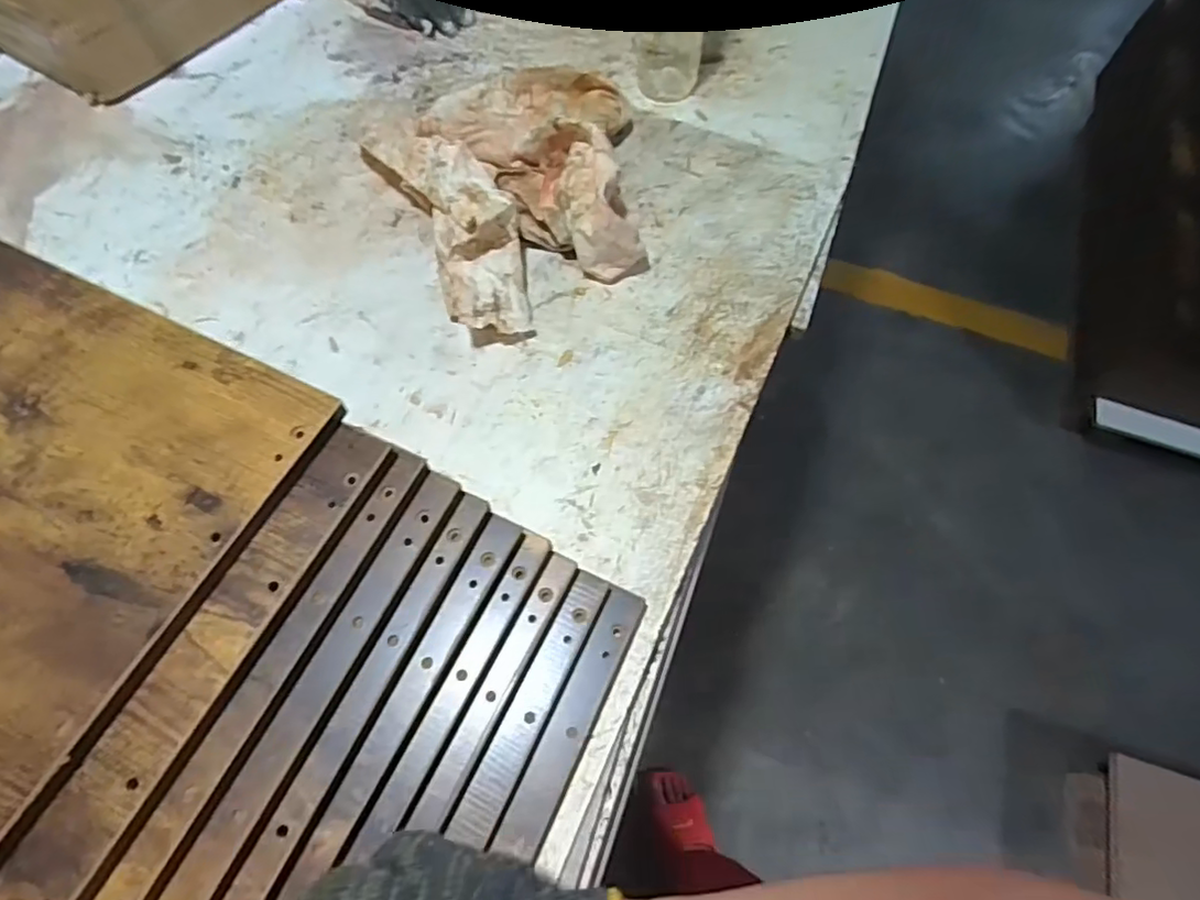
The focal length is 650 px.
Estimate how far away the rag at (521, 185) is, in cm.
54.7
